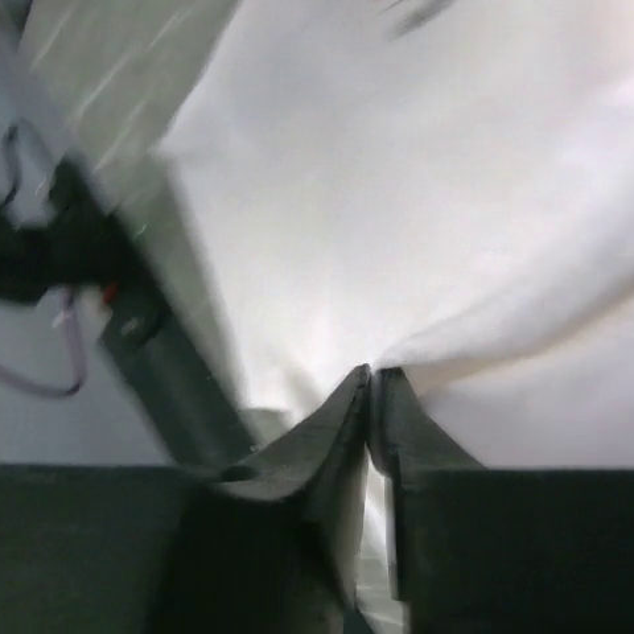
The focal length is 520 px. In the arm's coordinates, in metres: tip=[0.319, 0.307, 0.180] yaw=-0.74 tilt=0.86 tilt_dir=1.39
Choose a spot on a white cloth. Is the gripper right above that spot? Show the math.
White cloth: at (457, 198)
Going straight down, the gripper lands at: (547, 302)
Offset right in the image: about -0.055 m
Offset up in the image: about 0.056 m
Image right, in the arm's axes = (cos(yaw), sin(yaw)) = (cos(-0.74), sin(-0.74)) = (0.738, -0.674)
Image up, in the arm's axes = (-sin(yaw), cos(yaw)) = (0.674, 0.738)
Move = offset right * image right + offset up * image up = -0.055 * (0.738, -0.674) + 0.056 * (0.674, 0.738) = (-0.003, 0.078) m
Target = tip + move = (0.319, 0.307) + (-0.003, 0.078) = (0.316, 0.385) m
Distance to move = sqrt((-0.003)^2 + 0.078^2) = 0.078 m
Lined up (within 0.02 m)? 0.078 >= 0.02, so no
